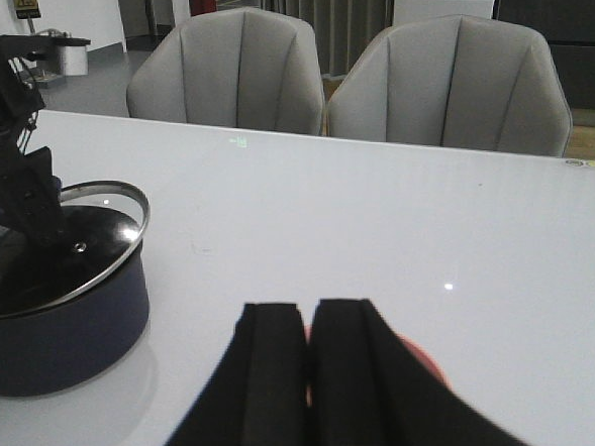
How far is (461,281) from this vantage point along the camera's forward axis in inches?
19.84

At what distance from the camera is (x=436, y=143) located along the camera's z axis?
104.1 cm

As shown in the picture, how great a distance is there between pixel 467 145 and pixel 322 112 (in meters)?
0.303

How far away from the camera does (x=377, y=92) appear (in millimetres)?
1015

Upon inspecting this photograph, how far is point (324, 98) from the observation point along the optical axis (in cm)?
101.3

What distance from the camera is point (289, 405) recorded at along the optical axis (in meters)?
0.079

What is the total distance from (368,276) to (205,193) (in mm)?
285

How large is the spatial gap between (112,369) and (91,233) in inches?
4.63

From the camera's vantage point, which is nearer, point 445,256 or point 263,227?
point 445,256

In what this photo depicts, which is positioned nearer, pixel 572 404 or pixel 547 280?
pixel 572 404

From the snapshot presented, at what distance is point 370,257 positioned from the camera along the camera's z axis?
543mm

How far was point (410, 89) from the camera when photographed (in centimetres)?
101.5

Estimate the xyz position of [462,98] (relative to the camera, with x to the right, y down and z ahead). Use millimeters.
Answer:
(332, -252, 989)

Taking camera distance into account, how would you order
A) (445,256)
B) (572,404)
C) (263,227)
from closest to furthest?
(572,404)
(445,256)
(263,227)

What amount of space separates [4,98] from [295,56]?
783 mm

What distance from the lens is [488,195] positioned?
0.655 m

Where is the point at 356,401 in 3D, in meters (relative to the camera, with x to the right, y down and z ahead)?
(0.010, 0.029, 0.083)

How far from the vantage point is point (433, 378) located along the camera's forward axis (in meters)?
0.082

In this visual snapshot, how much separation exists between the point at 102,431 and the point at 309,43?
887 mm

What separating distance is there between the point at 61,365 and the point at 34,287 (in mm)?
63

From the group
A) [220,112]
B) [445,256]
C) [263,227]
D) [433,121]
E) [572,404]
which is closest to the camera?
[572,404]

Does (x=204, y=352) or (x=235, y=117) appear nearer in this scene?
(x=204, y=352)

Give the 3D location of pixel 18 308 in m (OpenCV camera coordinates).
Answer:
(-0.193, 0.059, 0.351)
